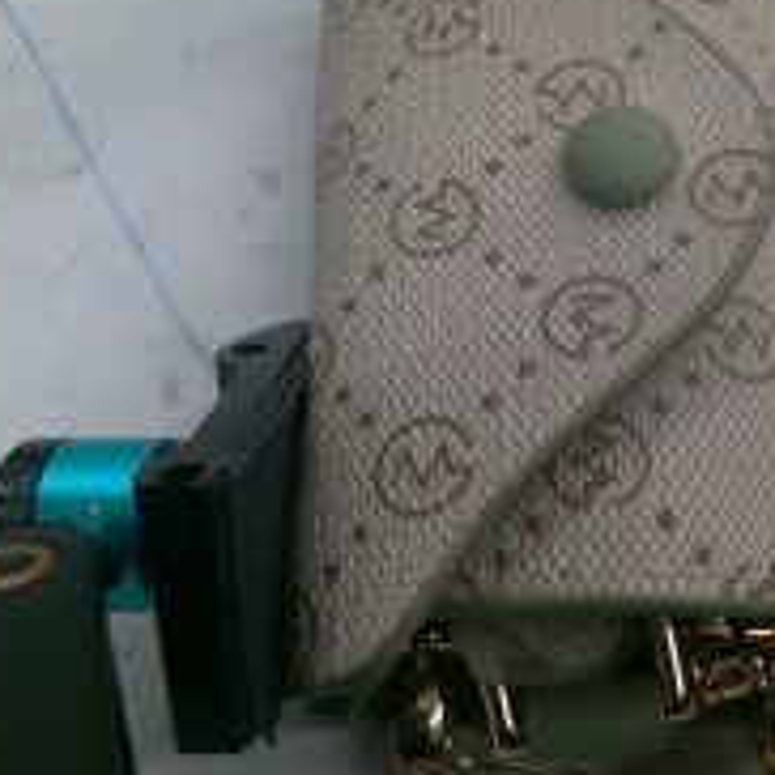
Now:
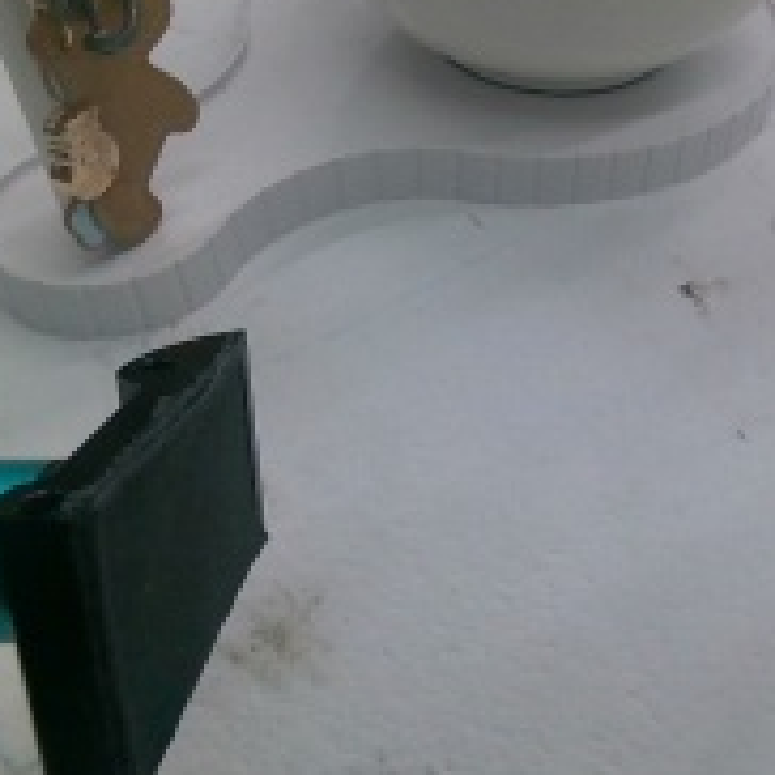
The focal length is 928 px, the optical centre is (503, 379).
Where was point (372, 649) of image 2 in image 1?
hidden
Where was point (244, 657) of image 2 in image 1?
hidden
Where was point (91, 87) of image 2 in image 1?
out of view
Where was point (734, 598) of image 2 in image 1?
out of view
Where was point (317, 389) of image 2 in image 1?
hidden
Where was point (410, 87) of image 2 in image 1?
out of view
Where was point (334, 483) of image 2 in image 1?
hidden
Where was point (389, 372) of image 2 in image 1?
hidden
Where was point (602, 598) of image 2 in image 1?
out of view
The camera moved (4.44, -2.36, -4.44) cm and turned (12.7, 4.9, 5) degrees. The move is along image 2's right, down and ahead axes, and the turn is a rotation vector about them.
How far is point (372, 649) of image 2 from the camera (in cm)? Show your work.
In image 1: hidden, so can't triangulate
Estimated depth ≈ 16.1 cm
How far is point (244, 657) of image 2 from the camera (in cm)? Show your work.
In image 1: hidden, so can't triangulate
Estimated depth ≈ 15.9 cm
